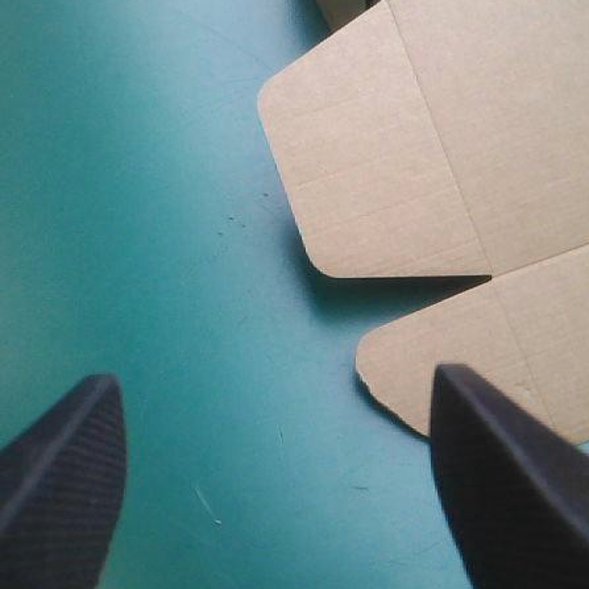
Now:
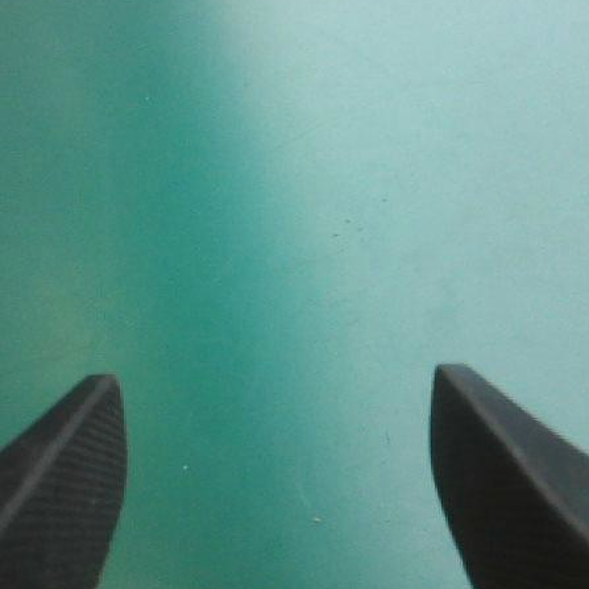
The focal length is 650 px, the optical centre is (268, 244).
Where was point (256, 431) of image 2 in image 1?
[153, 441]
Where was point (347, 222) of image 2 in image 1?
[231, 219]
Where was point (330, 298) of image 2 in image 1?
[218, 299]
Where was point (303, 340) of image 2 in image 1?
[195, 344]
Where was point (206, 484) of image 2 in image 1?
hidden
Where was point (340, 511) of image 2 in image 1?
[238, 511]
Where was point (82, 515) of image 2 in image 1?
on the gripper
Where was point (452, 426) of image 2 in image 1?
on the gripper
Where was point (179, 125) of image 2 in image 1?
[52, 123]
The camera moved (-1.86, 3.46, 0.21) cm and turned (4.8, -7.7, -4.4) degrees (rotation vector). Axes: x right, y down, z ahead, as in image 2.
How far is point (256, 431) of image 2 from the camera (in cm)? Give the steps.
Match in image 1: (153, 441)
Lens distortion: small
With the camera's turn undone = (153, 441) rotated by (-4.8, 7.7, 4.4) degrees = (222, 492)
Disparity in y = 492 - 431 = 61 px
Pixels from centre = 492 - 244 = 248 px
Depth = (focal length * move down - pixels from centre * move ahead) / disparity = (650 * 3.46 - 248 * 0.21) / 61 = (2249 - 52.08) / 61 = 2196.92 / 61 = 36.0 cm
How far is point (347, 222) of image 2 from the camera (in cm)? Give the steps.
Match in image 1: (231, 219)
Lens distortion: small
With the camera's turn undone = (231, 219) rotated by (-4.8, 7.7, 4.4) degrees = (318, 274)
Disparity in y = 274 - 222 = 52 px
Pixels from centre = 274 - 244 = 30 px
Depth = (focal length * move down - pixels from centre * move ahead) / disparity = (650 * 3.46 - 30 * 0.21) / 52 = (2249 - 6.3) / 52 = 2242.7 / 52 = 43.1 cm
